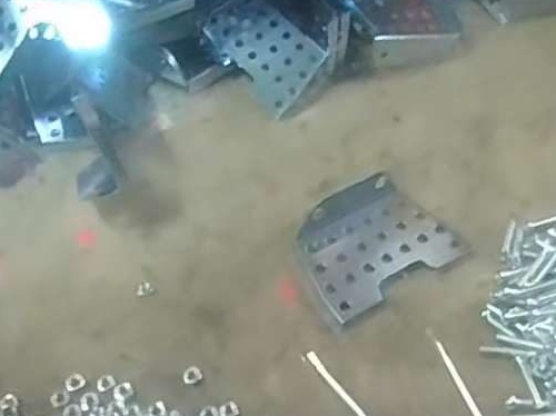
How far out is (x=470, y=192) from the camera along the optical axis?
34.4 centimetres

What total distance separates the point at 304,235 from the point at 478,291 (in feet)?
0.257

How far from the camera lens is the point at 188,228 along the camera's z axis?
32.7cm

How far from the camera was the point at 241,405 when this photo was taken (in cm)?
27.3

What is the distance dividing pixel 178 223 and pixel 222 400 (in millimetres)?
89

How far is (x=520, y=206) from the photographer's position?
0.339 meters

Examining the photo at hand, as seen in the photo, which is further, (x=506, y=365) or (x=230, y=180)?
(x=230, y=180)

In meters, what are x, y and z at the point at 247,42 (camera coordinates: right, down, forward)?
(-0.016, -0.089, 0.386)

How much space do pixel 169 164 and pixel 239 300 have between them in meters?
0.085

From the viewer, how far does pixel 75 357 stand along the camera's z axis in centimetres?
28.5

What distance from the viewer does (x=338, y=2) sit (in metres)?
0.383

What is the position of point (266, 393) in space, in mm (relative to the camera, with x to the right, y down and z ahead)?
(-4, 71, 276)

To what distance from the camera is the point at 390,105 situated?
0.381 m

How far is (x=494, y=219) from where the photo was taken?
0.334 metres

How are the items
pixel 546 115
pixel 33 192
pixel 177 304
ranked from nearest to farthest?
pixel 177 304
pixel 33 192
pixel 546 115

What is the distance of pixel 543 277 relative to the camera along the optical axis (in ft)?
0.991

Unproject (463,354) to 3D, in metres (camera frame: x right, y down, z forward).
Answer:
(0.074, 0.058, 0.287)

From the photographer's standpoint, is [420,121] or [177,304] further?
[420,121]

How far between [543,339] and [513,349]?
0.039 feet

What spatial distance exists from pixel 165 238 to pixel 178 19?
0.394 feet

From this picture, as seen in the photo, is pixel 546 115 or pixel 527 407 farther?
pixel 546 115

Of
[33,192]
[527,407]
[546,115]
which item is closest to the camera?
[527,407]

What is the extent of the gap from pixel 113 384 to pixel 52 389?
0.076 feet
